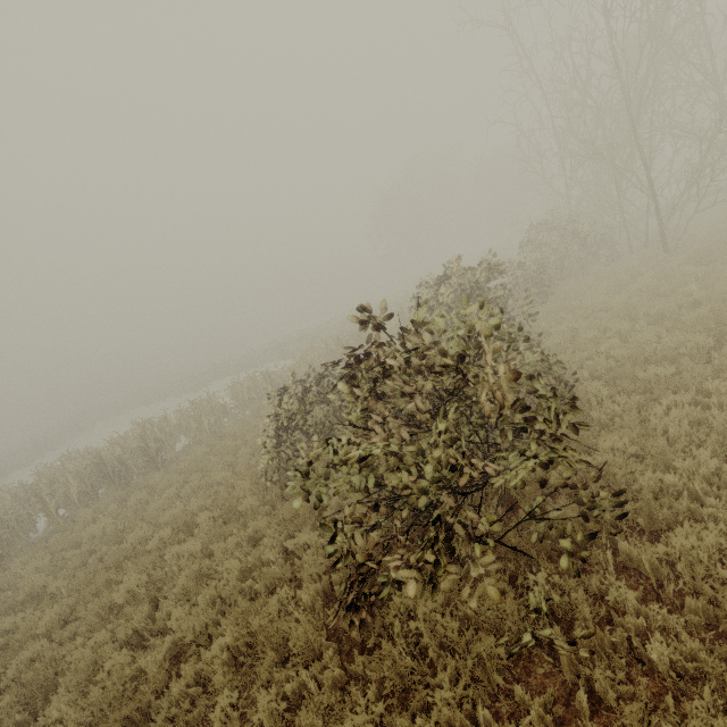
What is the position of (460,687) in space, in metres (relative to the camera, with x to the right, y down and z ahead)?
(0.92, 3.07, 3.45)

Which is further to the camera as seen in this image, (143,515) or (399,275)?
(399,275)

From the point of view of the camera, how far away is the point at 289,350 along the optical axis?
3212cm

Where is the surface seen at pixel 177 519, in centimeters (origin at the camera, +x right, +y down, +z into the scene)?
(-445, 375, 872)

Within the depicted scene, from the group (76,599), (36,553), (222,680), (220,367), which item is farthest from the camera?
(220,367)

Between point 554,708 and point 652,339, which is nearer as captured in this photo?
point 554,708

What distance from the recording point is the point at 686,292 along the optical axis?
10570 mm

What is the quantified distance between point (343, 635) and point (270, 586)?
6.19 ft

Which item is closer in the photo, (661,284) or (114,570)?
(114,570)

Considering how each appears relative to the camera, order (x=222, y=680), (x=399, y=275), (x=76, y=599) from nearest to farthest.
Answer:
(x=222, y=680)
(x=76, y=599)
(x=399, y=275)

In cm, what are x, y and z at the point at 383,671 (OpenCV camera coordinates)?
(22, 346, 408)

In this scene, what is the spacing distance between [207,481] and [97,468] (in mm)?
6720

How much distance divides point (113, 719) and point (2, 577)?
9.91 meters

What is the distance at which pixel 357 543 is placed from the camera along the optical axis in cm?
375

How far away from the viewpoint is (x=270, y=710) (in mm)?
4141

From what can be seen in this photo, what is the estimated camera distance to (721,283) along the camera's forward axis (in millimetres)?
9484

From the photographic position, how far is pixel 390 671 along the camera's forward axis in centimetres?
388

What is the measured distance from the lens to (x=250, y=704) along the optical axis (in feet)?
14.9

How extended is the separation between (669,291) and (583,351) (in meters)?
3.53

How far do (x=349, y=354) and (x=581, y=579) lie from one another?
3780mm

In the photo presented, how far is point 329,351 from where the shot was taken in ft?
68.7

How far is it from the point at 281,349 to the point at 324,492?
29.0 metres

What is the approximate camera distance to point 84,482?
14.4 metres
